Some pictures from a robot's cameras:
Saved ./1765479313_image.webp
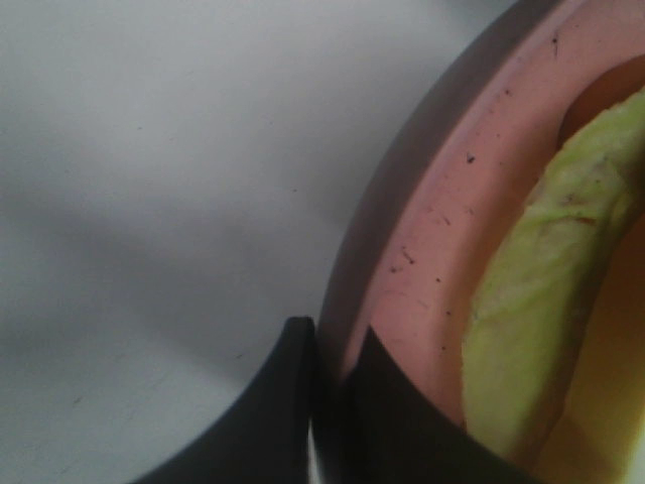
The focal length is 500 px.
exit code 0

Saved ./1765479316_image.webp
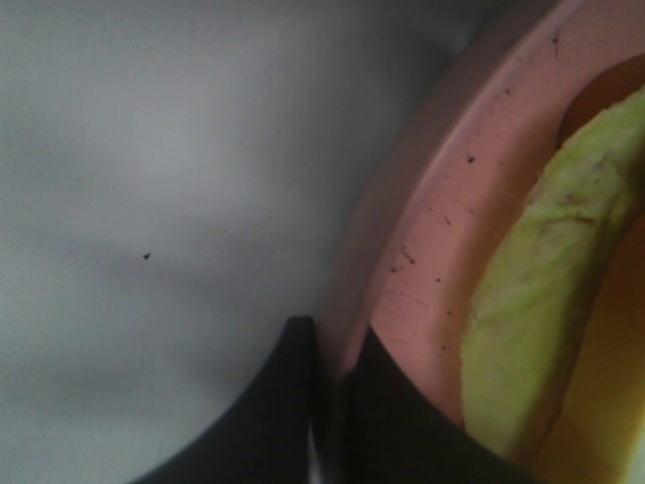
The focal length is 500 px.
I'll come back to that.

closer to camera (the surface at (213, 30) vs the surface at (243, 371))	surface at (213, 30)
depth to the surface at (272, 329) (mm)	248
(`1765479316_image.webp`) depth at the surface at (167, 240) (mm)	206
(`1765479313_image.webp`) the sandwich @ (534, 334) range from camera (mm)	124
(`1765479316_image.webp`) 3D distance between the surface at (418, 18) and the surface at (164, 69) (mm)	116
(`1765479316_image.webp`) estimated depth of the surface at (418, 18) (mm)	229
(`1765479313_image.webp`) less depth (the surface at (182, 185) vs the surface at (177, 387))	surface at (182, 185)
